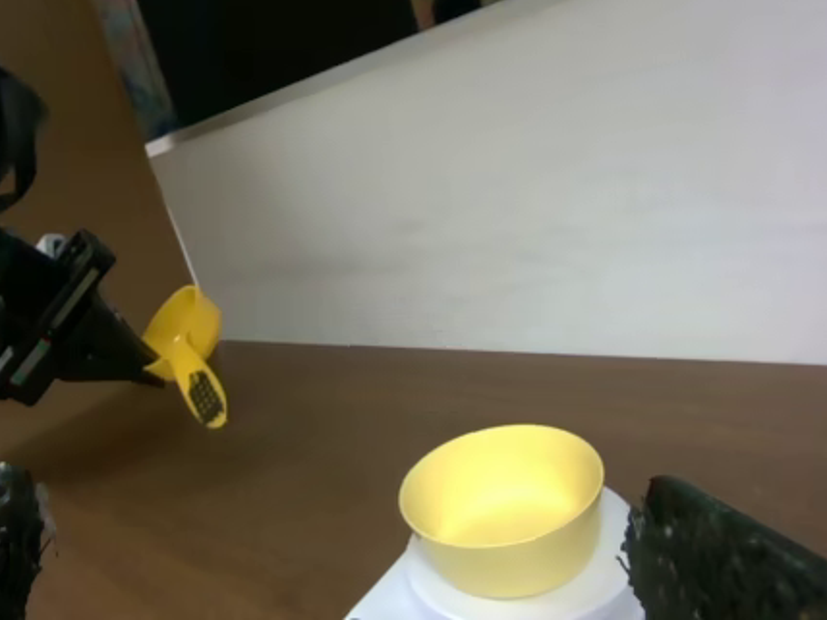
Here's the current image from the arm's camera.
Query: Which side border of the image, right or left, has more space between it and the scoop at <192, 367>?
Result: Right
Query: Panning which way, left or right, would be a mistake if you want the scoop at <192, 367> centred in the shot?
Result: Right
